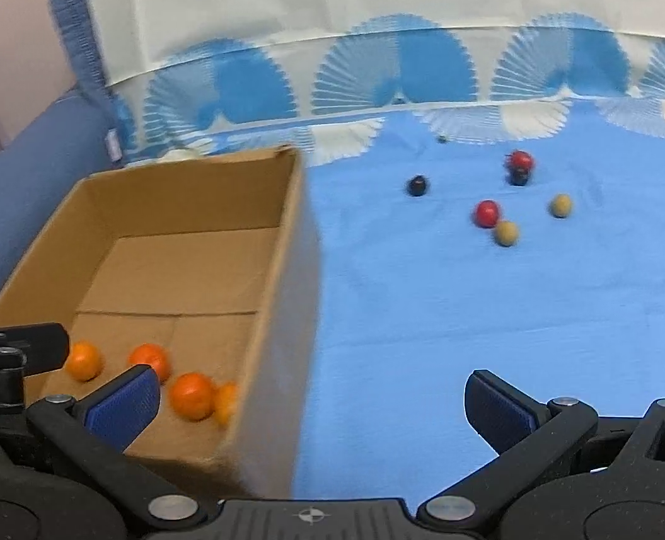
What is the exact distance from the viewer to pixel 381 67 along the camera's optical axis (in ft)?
2.325

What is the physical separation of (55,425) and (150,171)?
1.598ft

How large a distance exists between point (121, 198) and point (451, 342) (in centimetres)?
41.8

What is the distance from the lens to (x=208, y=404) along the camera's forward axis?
1.206ft

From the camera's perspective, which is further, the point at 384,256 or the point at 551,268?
the point at 384,256

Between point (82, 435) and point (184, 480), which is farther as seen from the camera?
point (184, 480)

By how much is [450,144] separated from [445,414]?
1.383 ft

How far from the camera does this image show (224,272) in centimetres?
51.3

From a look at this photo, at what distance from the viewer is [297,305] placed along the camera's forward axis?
1.305 feet

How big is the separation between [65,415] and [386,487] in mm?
313

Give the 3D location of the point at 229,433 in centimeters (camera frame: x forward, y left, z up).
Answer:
(25.5, 5.8, -9.4)

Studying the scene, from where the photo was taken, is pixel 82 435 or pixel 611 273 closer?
pixel 82 435

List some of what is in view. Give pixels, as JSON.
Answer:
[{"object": "open cardboard box", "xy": [280, 230]}]

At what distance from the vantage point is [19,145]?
23.99 inches

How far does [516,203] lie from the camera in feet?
1.802

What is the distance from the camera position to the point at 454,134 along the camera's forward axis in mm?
674

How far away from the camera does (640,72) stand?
0.660m

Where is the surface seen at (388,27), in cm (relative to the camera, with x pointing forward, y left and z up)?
(67.3, -9.1, 38.1)
